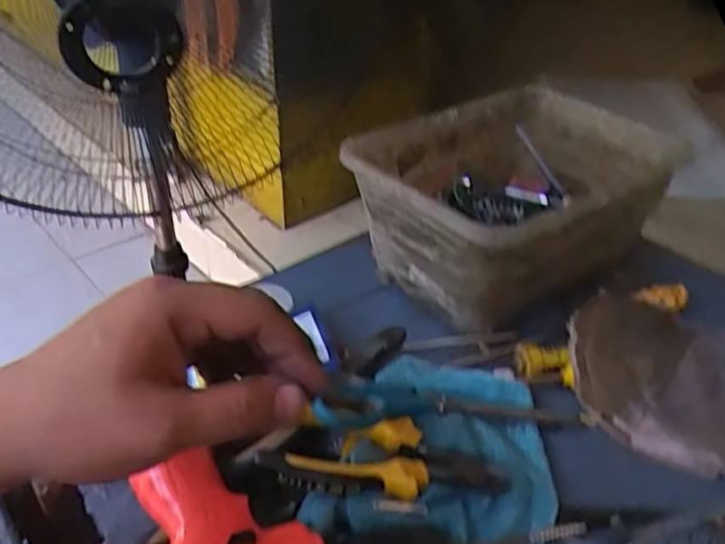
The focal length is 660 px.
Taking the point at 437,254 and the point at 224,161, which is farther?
the point at 224,161

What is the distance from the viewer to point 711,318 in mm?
591

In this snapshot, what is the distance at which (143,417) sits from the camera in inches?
10.04

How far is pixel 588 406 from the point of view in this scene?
0.496 m

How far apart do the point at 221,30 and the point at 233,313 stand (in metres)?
1.081

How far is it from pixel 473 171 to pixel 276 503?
401 mm

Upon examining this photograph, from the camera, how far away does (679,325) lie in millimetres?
552

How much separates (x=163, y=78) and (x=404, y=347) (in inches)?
12.66

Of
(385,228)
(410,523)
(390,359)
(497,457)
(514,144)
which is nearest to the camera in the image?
(410,523)

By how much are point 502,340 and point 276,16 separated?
767 millimetres

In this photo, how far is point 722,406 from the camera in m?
0.498

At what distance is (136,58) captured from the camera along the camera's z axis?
561mm

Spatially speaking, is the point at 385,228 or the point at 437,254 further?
the point at 385,228

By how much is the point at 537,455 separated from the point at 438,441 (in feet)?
0.253

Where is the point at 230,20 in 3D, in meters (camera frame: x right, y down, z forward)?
(-0.235, -0.448, 1.180)

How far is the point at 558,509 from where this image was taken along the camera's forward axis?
1.405 ft

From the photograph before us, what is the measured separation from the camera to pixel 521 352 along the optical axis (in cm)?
52.6

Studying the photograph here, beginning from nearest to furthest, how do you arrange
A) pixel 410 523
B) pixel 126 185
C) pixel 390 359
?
pixel 410 523, pixel 390 359, pixel 126 185

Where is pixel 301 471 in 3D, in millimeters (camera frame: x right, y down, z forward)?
(-37, 119, 396)

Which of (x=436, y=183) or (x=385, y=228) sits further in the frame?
(x=436, y=183)

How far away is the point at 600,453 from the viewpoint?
47.5cm

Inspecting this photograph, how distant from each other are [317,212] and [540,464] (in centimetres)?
129.3

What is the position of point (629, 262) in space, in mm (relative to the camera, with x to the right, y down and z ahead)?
(258, -9, 644)
